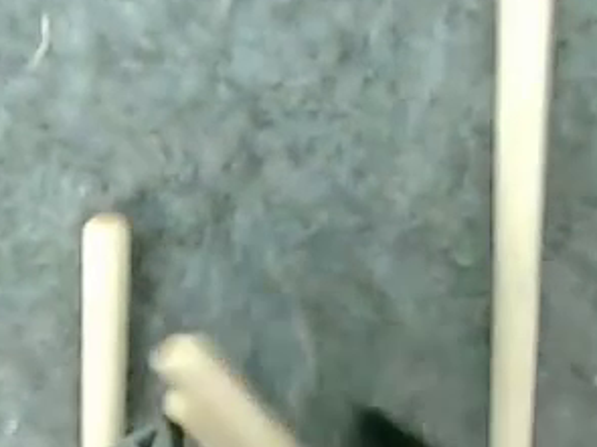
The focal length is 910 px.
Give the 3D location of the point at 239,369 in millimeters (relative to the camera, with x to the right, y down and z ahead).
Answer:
(-8, 21, 130)

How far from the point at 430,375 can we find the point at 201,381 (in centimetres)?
3.3

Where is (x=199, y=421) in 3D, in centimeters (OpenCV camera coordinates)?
(-1.4, 2.9, 12.9)

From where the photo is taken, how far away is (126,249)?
12.1 cm

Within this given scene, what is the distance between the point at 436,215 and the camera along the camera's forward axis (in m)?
0.123

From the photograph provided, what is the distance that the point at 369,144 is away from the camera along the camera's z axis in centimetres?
11.9

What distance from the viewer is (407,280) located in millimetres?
126

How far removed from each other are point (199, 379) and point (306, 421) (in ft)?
0.060

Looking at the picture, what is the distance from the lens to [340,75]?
11.6 centimetres

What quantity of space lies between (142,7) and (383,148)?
0.114 feet

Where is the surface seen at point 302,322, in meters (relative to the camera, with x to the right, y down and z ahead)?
(0.001, 0.014, 0.128)

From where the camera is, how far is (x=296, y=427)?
5.27 inches

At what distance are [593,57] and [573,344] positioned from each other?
0.040 m

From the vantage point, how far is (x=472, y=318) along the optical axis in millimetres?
129

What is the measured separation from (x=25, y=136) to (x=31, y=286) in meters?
0.021

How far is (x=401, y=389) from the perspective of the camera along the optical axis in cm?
13.2

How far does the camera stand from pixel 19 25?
0.364ft
